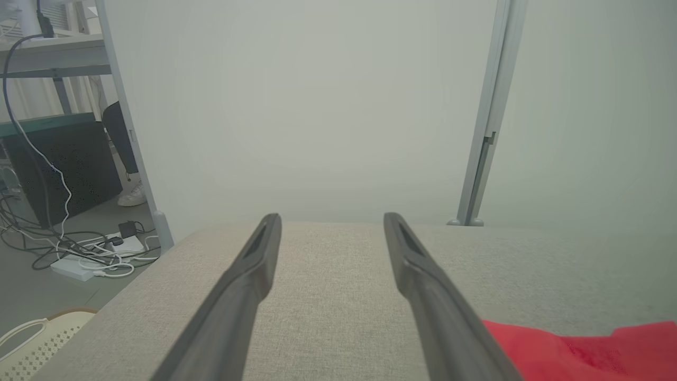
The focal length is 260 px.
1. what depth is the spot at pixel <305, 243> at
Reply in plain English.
In this image, the depth of the spot at pixel <305, 243> is roughly 43.4 centimetres.
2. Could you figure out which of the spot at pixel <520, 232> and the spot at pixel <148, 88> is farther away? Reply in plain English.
Seen from the camera, of the spot at pixel <520, 232> and the spot at pixel <148, 88> the further one is the spot at pixel <148, 88>.
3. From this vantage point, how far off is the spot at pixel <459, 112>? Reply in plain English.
From the viewpoint of this photo, the spot at pixel <459, 112> is 67.8 centimetres away.
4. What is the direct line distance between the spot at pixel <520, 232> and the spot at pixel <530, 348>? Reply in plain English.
Measured point to point, the spot at pixel <520, 232> and the spot at pixel <530, 348> are 30.9 centimetres apart.
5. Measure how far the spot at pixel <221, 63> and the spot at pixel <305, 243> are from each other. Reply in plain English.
distance from the spot at pixel <221, 63> to the spot at pixel <305, 243> is roughly 54.3 centimetres
